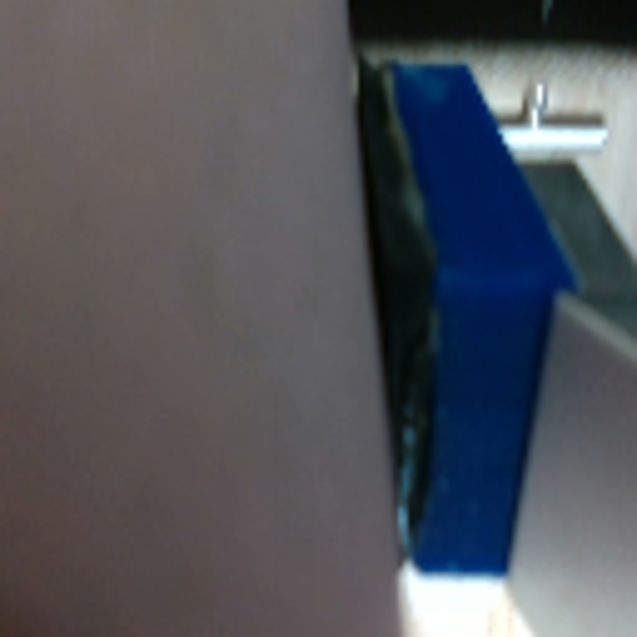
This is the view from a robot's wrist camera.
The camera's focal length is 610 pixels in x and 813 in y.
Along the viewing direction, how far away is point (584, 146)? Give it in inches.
Roughly 23.5 in.
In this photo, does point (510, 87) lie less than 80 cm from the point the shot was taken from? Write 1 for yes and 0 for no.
1
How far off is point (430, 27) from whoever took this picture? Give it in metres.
Depth: 0.575 m.
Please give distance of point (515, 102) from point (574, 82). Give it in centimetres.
Around 5.7 cm.
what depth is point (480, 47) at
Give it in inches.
22.7 in or so.
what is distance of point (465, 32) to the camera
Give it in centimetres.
That's 57.5 cm.
